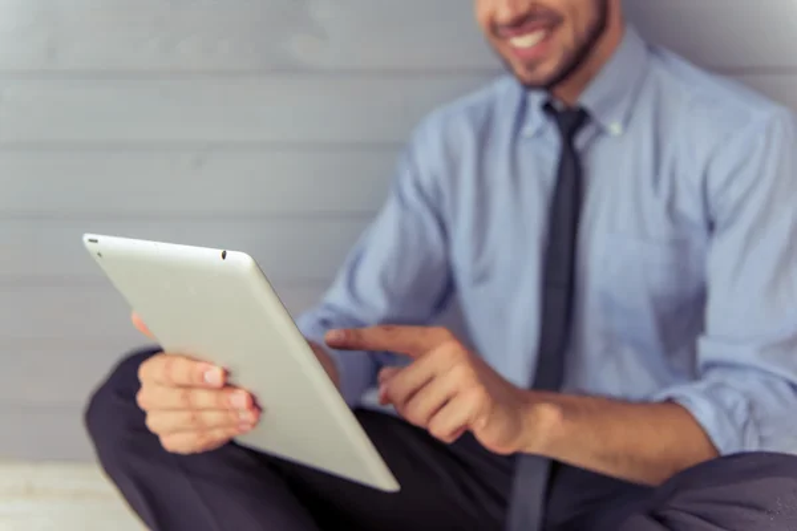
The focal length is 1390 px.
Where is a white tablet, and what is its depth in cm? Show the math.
Pixel: (246, 348)
Endpoints: (87, 234), (397, 489)
Size in pixels = √((397 - 87)² + (489 - 234)²) = 401 px
Actual size ≈ 30.0 cm
Depth = focal length · actual size / size in pixels = 1390 · 30.0 / 401 = 104.0 cm
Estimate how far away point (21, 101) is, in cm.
146.7
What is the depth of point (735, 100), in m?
1.263
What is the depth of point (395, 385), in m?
1.131
